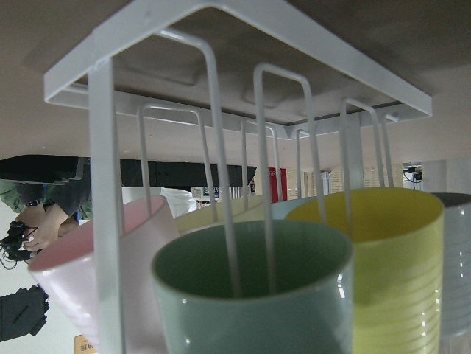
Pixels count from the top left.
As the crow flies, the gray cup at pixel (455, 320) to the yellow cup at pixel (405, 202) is 79 mm.
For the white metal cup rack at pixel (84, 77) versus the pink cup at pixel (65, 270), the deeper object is the white metal cup rack.
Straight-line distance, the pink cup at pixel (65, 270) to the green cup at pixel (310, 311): 106 mm.
